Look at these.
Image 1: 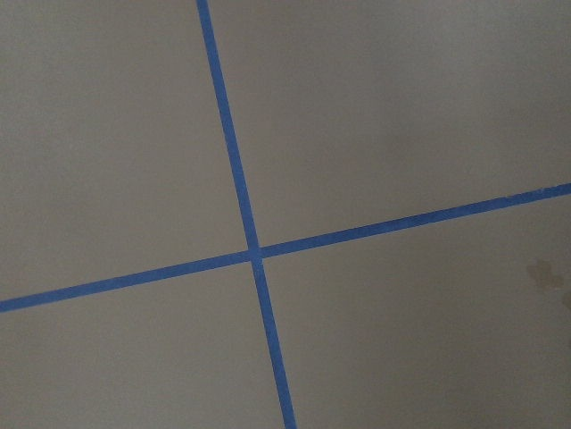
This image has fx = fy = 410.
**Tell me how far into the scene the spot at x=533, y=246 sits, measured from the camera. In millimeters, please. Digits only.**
374

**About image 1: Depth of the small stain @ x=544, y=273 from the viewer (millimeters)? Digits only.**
373

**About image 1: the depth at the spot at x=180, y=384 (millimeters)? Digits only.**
364

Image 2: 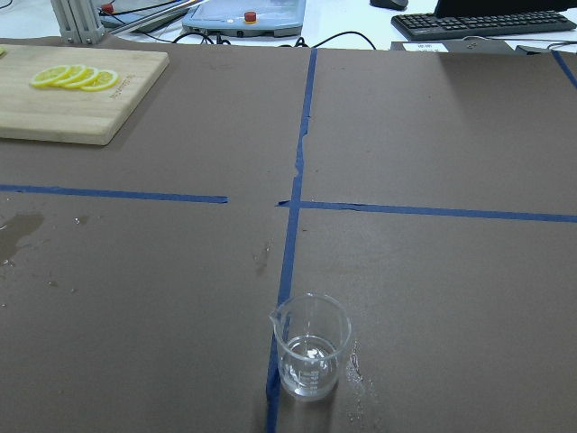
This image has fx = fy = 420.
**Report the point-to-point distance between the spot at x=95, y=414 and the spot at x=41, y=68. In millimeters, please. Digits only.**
550

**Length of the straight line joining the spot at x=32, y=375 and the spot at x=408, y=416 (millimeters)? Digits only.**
270

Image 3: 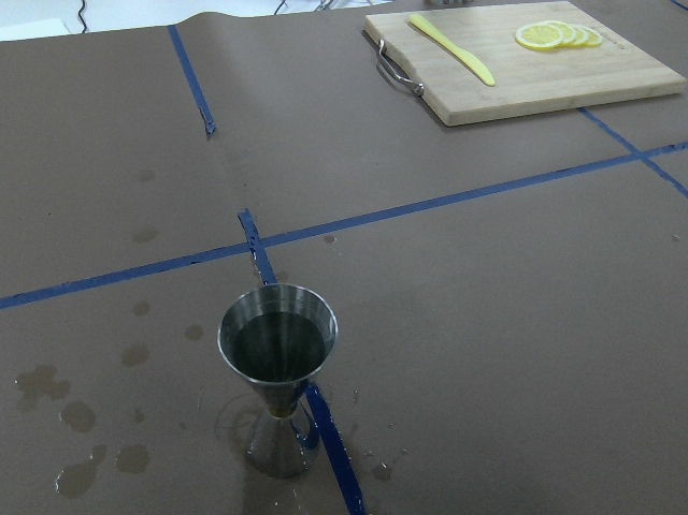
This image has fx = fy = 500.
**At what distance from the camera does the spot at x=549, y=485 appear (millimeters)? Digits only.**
282

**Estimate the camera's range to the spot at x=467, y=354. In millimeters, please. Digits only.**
336

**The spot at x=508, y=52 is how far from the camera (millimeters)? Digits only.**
604

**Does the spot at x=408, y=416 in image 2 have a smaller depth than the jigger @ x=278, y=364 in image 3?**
no

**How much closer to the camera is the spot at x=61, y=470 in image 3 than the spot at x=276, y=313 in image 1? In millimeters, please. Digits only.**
100

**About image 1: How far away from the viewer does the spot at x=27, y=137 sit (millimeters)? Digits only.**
373

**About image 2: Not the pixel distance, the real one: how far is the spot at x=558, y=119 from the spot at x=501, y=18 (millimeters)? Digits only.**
645

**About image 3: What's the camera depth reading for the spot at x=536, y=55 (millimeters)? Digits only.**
607

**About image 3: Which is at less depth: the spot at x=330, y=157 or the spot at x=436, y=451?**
spot at x=436, y=451

